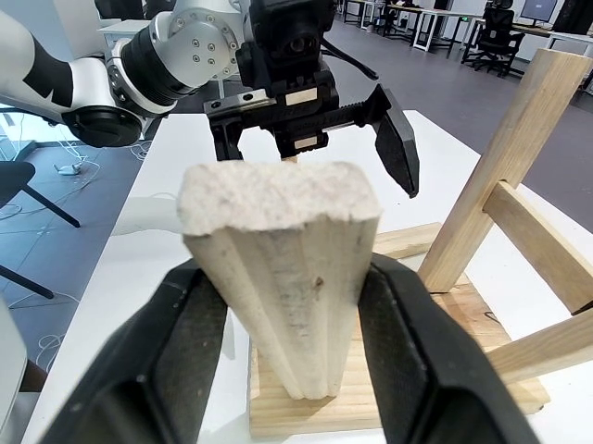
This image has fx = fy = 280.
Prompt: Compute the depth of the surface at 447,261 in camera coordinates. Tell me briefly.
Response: Maybe 25.5cm.

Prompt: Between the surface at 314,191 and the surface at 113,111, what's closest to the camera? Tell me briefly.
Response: The surface at 314,191 is closest.

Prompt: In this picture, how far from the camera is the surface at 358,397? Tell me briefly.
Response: I'd estimate 20.4cm.

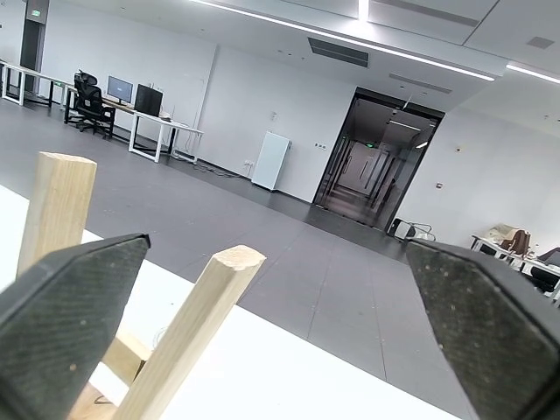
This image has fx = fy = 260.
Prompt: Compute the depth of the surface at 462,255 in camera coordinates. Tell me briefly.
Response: Maybe 6.7cm.

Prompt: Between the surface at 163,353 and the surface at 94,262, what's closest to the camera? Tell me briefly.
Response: The surface at 94,262 is closest.

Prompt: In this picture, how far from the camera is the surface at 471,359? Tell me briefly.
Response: I'd estimate 6.2cm.

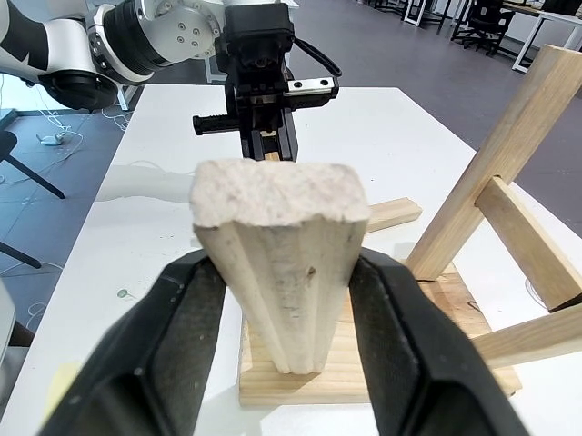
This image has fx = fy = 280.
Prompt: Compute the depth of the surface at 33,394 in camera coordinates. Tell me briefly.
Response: Maybe 21.4cm.

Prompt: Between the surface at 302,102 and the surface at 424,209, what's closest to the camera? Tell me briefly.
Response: The surface at 302,102 is closest.

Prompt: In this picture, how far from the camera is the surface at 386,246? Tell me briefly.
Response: I'd estimate 34.6cm.

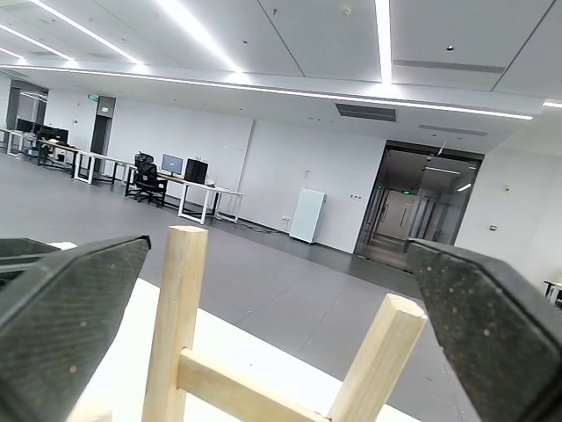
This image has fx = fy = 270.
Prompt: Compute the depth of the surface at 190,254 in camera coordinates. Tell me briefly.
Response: Maybe 18.9cm.

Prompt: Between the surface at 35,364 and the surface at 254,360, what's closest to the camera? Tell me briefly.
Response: The surface at 35,364 is closest.

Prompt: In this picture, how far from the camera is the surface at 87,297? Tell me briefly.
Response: I'd estimate 6.4cm.

